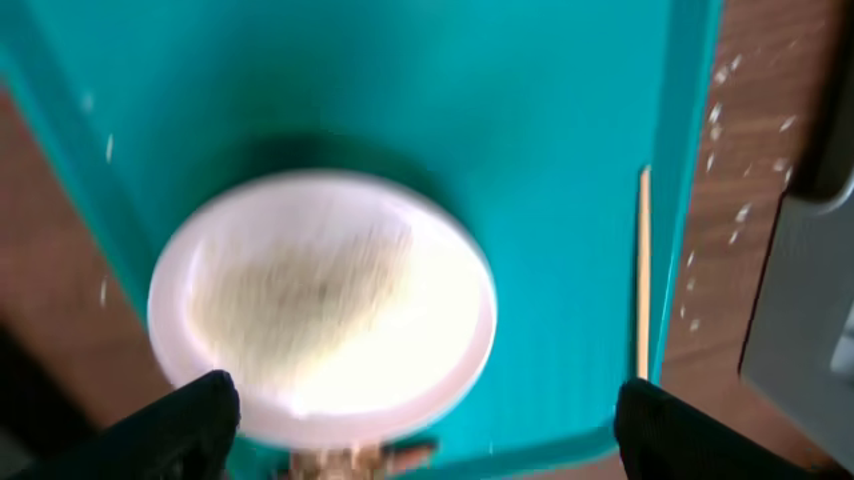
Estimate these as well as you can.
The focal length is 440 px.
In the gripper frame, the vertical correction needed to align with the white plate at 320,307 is 7 cm down.
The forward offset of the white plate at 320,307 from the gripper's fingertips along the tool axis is 14 cm.
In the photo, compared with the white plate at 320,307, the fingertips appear lower.
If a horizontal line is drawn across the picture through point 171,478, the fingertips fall above it.
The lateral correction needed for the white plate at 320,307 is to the left.
